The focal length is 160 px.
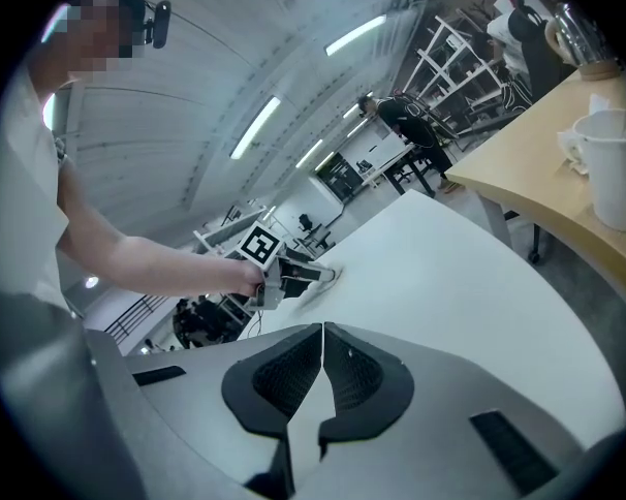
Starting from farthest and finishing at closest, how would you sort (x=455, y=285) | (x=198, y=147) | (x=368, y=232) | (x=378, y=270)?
(x=198, y=147), (x=368, y=232), (x=378, y=270), (x=455, y=285)

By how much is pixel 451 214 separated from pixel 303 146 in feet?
18.023

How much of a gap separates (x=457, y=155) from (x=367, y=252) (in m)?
3.441

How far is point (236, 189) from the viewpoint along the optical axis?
12.833ft

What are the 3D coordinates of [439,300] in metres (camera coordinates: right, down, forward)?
(0.120, 0.048, 0.119)

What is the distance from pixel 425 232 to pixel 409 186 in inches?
133.67

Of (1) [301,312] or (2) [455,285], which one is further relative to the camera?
(1) [301,312]

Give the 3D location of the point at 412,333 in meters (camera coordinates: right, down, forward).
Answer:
(0.091, 0.077, 0.118)

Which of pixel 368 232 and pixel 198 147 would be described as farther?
pixel 198 147

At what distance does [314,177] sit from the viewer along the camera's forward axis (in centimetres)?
518.9

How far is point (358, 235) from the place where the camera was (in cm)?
44.6

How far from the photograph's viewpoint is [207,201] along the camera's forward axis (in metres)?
3.230

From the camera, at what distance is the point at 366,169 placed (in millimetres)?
5089

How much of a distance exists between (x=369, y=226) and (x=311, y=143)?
541.6 centimetres

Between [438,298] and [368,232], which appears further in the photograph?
[368,232]

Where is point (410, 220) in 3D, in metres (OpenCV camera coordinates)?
(0.191, -0.058, 0.273)

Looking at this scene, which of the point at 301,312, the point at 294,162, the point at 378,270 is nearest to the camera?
the point at 378,270

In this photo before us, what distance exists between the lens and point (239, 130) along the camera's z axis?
2.091 metres

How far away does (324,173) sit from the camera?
5127mm

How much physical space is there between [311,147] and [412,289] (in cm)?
551.5

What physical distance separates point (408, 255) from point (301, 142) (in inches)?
204.80

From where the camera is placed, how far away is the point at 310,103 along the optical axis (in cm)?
284.4

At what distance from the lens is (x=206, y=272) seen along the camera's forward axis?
245mm
